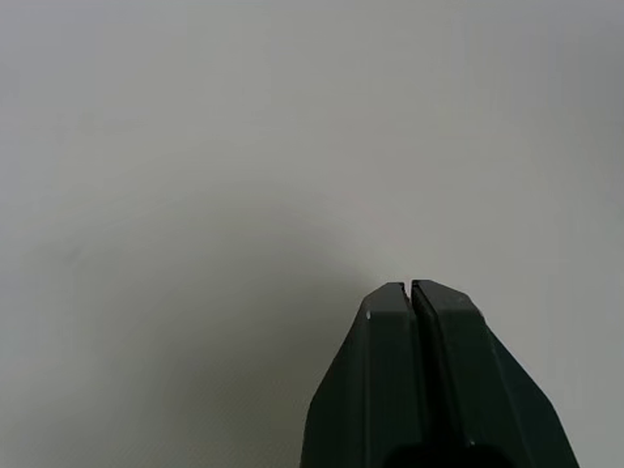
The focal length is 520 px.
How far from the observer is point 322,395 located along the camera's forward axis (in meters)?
0.066

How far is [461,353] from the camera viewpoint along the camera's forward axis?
6.6cm

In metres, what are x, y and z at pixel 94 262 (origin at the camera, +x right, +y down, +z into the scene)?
(-0.052, 0.007, 0.127)

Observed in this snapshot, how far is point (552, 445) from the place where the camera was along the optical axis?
0.057 metres

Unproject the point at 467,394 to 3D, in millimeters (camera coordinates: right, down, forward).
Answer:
(19, 20, 61)

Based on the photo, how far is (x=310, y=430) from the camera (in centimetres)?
6.2

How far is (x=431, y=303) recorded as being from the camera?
7.6 cm

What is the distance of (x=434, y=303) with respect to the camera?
0.076 m

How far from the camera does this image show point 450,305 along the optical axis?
75 mm

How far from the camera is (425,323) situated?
0.243 ft

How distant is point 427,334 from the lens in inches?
2.86
